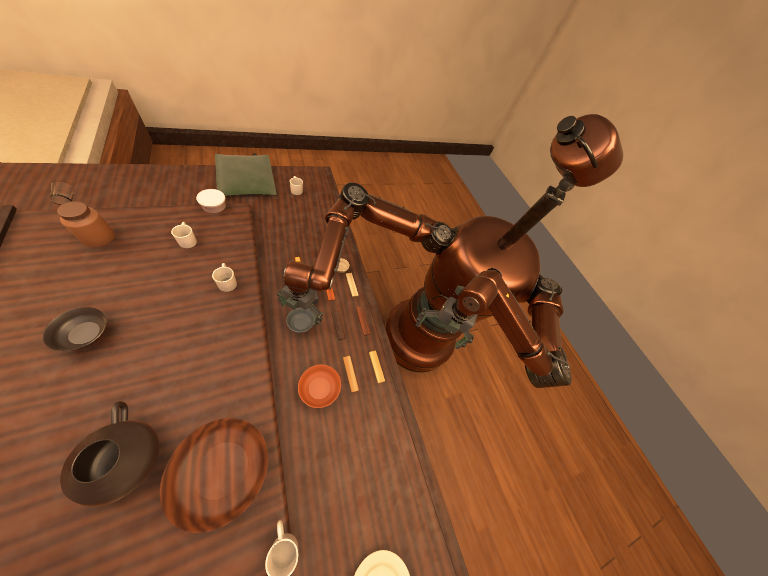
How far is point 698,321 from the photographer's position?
2.146m

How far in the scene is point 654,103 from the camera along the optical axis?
7.200ft

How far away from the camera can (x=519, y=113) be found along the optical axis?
10.888 ft

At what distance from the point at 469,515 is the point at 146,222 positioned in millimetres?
2207

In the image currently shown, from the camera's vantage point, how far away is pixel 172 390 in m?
0.861

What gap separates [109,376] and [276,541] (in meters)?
0.708

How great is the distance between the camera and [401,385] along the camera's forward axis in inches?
42.68

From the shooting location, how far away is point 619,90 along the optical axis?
2390 millimetres

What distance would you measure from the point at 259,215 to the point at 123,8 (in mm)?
1925

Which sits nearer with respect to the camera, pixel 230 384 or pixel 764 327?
pixel 230 384

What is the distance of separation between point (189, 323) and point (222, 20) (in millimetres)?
2391

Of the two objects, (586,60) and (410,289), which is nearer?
(410,289)

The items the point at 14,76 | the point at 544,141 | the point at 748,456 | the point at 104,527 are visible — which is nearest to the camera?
the point at 104,527

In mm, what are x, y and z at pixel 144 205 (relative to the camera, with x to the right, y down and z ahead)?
(-1109, -382, 1247)

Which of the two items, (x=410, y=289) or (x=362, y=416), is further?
(x=410, y=289)

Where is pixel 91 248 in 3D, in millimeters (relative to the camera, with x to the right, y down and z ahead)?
(-1129, -152, 1040)

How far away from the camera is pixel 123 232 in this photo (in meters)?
1.105

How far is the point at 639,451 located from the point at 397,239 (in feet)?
8.128

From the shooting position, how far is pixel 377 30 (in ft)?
7.617

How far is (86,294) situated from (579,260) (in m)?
3.744

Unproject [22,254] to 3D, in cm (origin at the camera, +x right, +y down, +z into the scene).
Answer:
(-130.3, -12.1, 97.1)

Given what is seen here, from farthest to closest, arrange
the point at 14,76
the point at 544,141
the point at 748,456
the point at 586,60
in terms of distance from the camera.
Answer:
the point at 544,141
the point at 586,60
the point at 748,456
the point at 14,76

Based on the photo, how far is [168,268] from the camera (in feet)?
3.507
